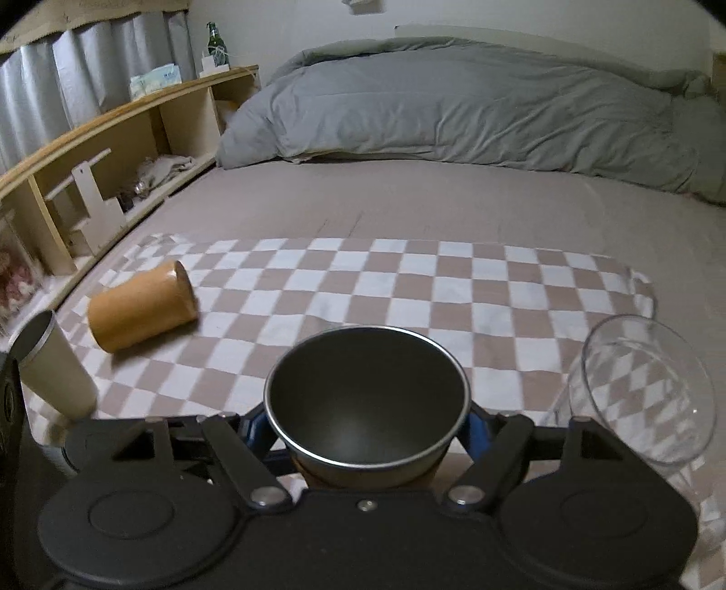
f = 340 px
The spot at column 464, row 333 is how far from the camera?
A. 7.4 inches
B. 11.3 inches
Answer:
B
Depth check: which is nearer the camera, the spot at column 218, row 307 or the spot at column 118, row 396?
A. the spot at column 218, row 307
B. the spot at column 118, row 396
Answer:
B
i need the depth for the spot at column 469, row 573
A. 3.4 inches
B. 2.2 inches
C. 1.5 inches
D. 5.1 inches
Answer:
C
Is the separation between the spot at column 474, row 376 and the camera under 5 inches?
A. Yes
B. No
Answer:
B
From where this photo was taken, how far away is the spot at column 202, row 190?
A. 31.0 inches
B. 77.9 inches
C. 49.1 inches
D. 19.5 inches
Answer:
A
